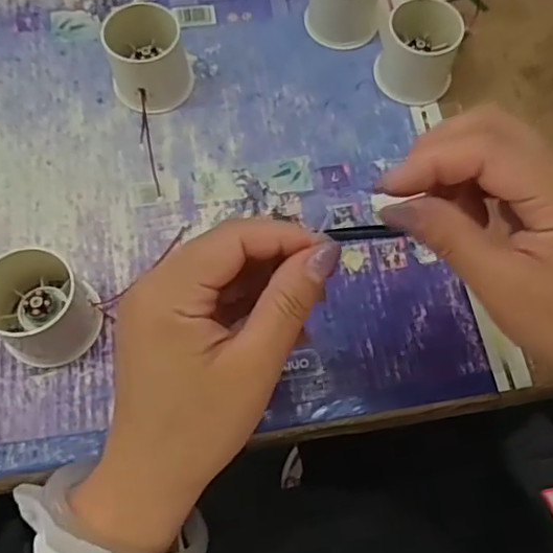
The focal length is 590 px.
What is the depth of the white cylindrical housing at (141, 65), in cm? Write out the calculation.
Edge pixels: (130, 3), (163, 113)
True span ≈ 7.8 cm
Apparent span = √((163 - 130)² + (113 - 3)²) = 115 px
Depth = focal length × true span / apparent span = 590 × 7.8 / 115 = 40.0 cm
